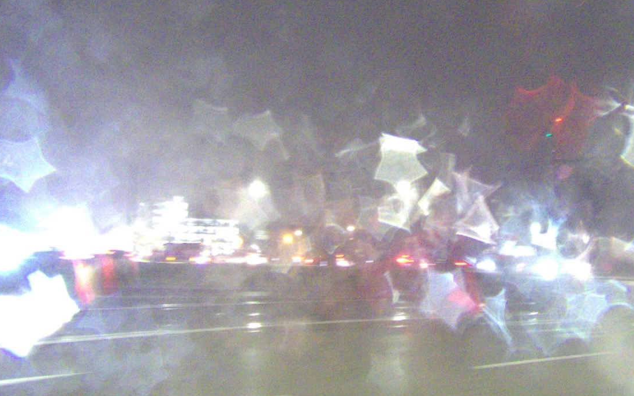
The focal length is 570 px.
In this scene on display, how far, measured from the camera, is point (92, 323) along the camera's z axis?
932 cm

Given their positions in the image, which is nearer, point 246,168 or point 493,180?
point 493,180

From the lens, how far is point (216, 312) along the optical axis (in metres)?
11.4

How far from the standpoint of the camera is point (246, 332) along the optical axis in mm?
8957

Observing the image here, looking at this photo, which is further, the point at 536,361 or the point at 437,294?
the point at 437,294

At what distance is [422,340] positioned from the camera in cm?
875

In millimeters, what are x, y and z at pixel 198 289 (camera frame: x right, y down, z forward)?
(-3091, 2305, 14825)

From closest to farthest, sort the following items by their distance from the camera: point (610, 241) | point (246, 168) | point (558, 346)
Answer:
point (558, 346)
point (246, 168)
point (610, 241)

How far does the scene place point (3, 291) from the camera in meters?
13.7

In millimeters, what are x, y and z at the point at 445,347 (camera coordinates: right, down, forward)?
(1871, 2086, 8062)

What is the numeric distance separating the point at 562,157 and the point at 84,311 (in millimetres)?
22587

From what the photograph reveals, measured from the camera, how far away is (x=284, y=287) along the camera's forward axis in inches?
671

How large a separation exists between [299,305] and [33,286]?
7.07 meters

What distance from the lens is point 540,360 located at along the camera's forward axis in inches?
287

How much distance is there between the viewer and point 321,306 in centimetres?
1275

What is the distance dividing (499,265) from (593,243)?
3618 cm

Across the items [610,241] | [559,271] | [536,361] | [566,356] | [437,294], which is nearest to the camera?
[536,361]

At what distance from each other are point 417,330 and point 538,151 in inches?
780

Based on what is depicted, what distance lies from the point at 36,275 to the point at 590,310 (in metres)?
15.4

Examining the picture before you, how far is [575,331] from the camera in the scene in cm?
1001

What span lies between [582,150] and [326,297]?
55.7ft

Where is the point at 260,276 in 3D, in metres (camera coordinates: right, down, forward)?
(-1.98, 2.68, 20.07)

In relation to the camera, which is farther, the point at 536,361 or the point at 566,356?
the point at 566,356
